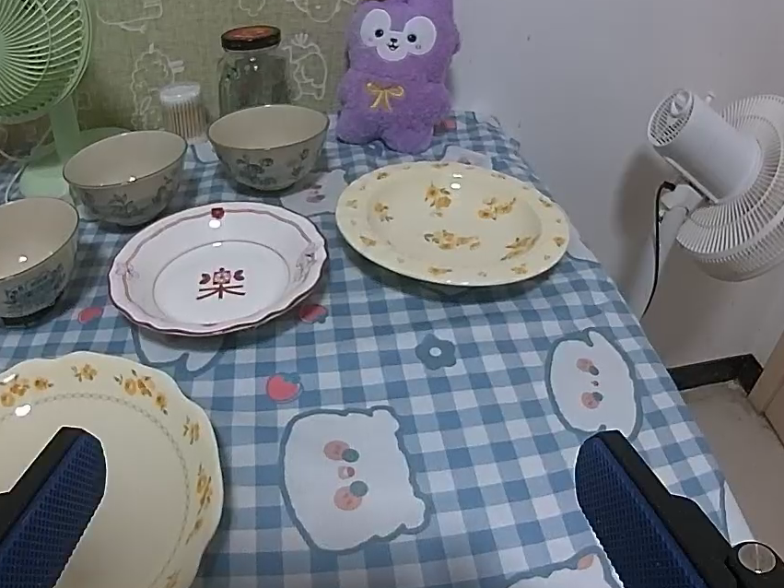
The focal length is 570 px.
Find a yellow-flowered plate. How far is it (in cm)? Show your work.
Location: (443, 224)
Edge pixels: (336, 210), (568, 236)
Apparent size = sqrt((568 - 336)^2 + (236 - 210)^2) = 233 px
Actual size: about 20.5 cm
Distance = focal length * actual size / apparent size = 570 * 20.5 / 233 = 50.2 cm
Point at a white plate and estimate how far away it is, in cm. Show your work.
Location: (228, 265)
Edge pixels: (110, 290), (325, 247)
Apparent size = sqrt((325 - 110)^2 + (290 - 247)^2) = 219 px
Actual size: about 17.5 cm
Distance = focal length * actual size / apparent size = 570 * 17.5 / 219 = 45.5 cm
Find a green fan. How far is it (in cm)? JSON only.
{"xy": [3, 7], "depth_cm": 42.5}
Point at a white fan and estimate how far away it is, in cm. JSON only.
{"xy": [755, 166], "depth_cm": 61.7}
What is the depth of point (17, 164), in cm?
69.5
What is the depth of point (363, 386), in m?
0.379
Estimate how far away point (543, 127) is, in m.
0.800
